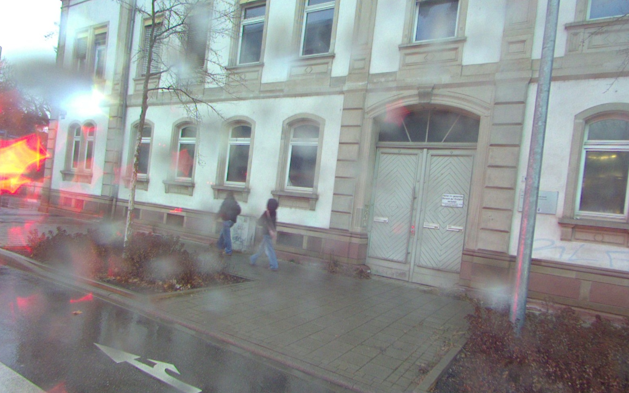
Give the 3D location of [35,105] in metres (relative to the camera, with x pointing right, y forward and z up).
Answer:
(-10.38, 14.91, 3.23)

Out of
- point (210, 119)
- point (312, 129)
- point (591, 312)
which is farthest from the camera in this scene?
point (210, 119)

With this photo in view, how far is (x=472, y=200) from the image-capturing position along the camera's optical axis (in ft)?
29.2

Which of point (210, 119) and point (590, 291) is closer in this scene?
point (590, 291)

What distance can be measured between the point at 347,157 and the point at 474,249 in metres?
3.69

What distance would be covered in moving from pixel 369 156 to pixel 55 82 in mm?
12673

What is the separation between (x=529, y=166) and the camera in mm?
8055

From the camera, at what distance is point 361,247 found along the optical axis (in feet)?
32.4

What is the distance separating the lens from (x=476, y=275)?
27.0 ft

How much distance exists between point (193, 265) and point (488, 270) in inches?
234

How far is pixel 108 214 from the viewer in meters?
15.1

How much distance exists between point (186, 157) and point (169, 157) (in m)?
0.56

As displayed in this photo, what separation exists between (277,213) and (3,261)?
533 centimetres

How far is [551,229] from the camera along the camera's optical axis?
7726 millimetres

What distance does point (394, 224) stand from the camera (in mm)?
9852

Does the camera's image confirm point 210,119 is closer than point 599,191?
No

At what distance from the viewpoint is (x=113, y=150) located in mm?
15195

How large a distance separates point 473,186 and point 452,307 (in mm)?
2989

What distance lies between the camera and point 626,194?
24.0 feet

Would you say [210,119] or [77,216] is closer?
[210,119]

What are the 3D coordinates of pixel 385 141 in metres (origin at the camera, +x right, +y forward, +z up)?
(1.86, 10.46, 1.39)

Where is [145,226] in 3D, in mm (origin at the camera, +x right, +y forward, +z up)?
(-6085, 14167, -1032)

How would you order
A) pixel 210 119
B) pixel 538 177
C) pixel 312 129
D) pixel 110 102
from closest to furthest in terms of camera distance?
1. pixel 538 177
2. pixel 312 129
3. pixel 210 119
4. pixel 110 102
